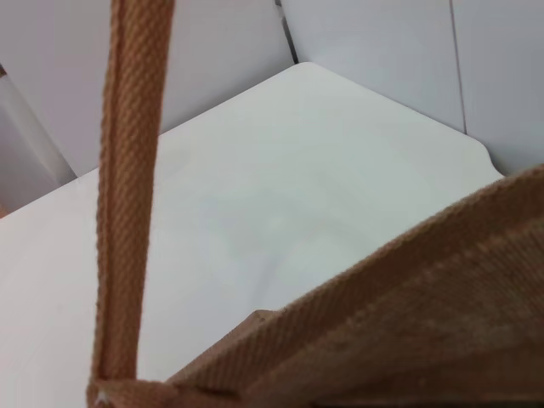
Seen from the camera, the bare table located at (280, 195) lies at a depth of 60 cm.
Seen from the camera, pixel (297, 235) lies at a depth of 54 cm.
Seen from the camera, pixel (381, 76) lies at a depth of 67 cm.
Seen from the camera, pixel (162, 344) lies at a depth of 48 cm.
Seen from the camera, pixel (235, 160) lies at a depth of 70 cm.
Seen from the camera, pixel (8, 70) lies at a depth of 72 cm.
